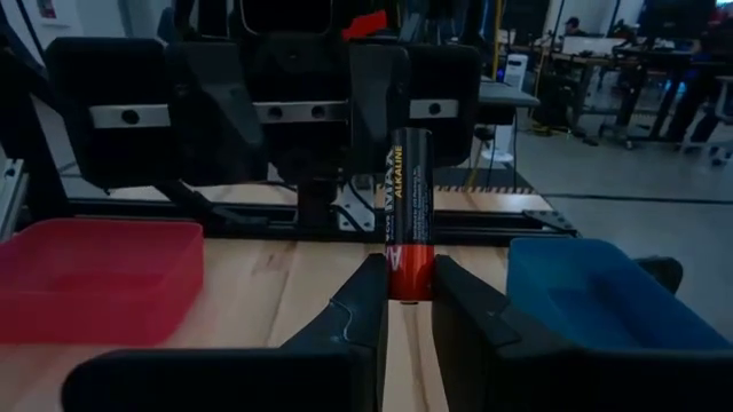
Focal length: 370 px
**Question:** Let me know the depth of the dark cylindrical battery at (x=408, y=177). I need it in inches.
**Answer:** 4.0 in

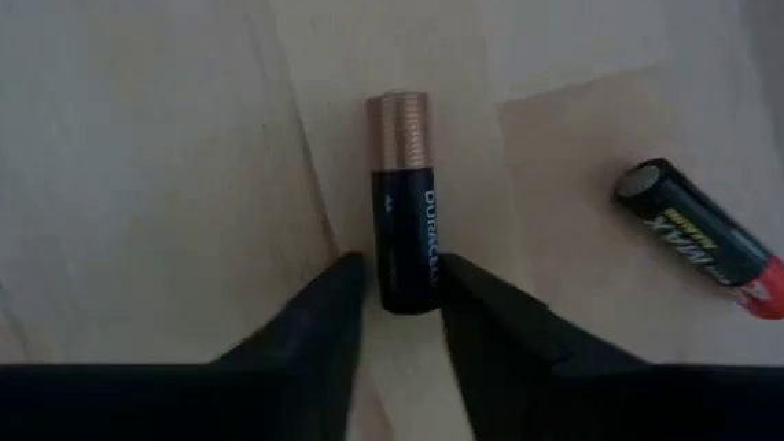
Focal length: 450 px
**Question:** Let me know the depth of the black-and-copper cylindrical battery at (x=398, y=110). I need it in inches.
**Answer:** 3.5 in

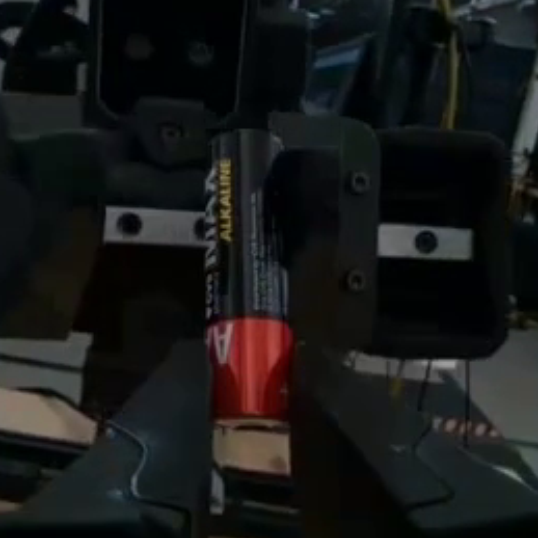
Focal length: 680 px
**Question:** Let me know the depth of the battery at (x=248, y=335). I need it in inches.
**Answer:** 4.1 in

